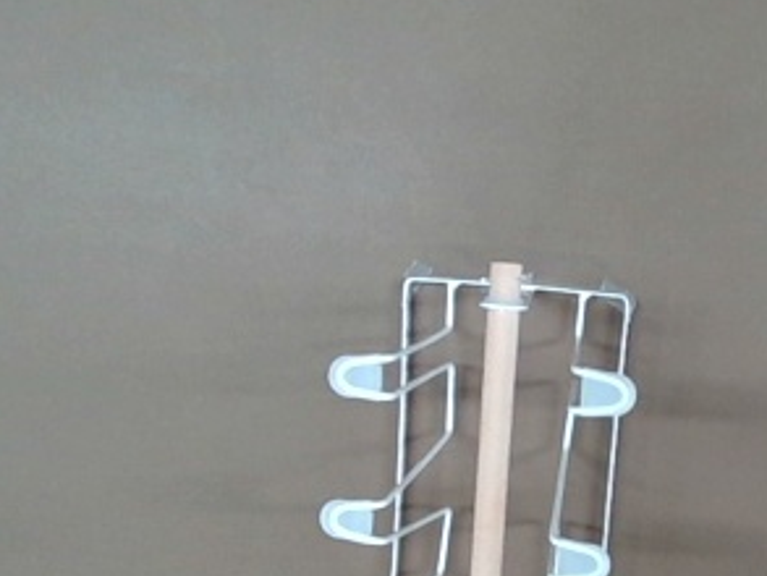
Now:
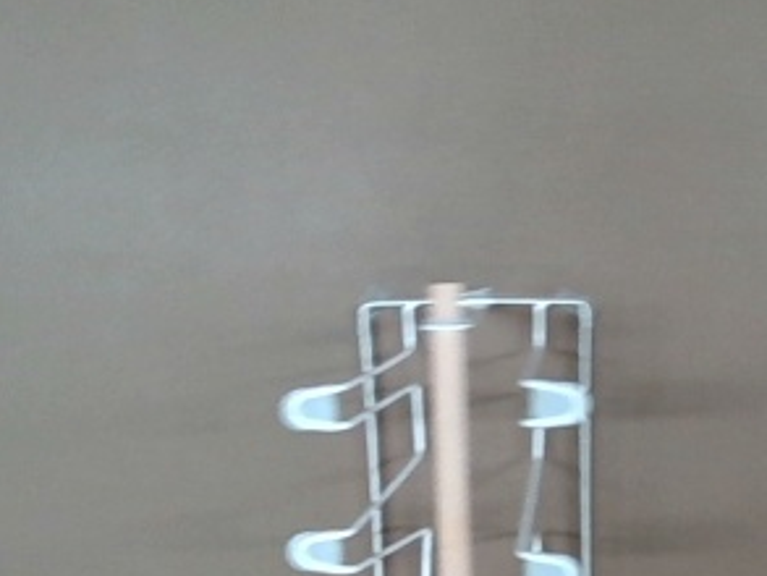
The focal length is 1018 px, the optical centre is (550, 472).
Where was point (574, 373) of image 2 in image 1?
[613, 366]
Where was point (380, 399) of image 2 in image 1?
[416, 375]
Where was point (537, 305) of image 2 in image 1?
[581, 295]
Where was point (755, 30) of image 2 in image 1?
out of view
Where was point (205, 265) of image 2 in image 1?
[250, 226]
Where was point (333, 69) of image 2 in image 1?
[398, 41]
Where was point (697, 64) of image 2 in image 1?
[761, 70]
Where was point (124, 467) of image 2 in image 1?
[149, 421]
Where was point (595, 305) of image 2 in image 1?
[635, 300]
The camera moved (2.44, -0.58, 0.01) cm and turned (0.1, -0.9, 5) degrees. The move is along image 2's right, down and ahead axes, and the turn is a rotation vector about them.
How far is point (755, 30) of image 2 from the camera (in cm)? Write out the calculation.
Match in image 1: out of view, so can't triangulate
Estimated depth ≈ 56.7 cm
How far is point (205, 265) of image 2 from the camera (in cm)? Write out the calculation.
Match in image 1: (250, 226)
Lens distortion: small
With the camera's turn undone = (250, 226) rotated by (-0.1, 0.9, -5) degrees = (247, 255)
Shift in x = 247 − 205 = 42 px
Pixels from centre = 247 − 550 = -303 px
Depth = (focal length × move right − pixels from centre × move ahead) ÷ shift = (1018 × 2.44 − (-303) × 0.01) ÷ 42 = (2483.92 − (-3.03)) ÷ 42 = 2486.95 ÷ 42 = 59.2 cm
